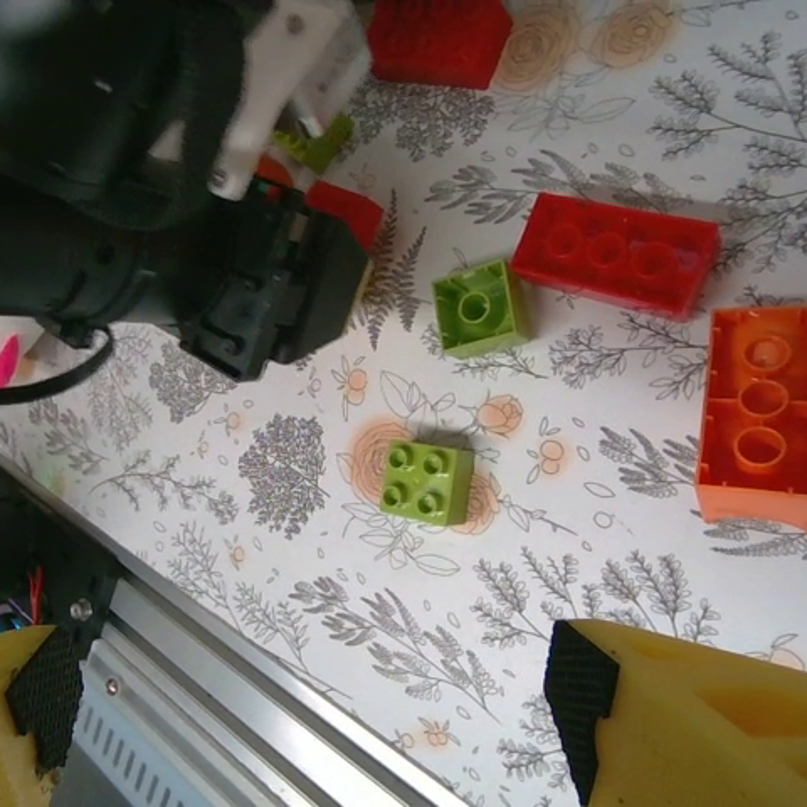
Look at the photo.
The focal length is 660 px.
Query: From the camera's viewpoint, would 'go right of the orange lego at pixel (767,412)' be a good hint for finding the green lego at pixel (427,479)? Answer in JSON.
Result: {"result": "no"}
Query: After releasing the green lego at pixel (427,479), which way in the camera image should the wrist move to get to the orange lego at pixel (767,412), right or left? Answer in JSON.
Result: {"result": "right"}
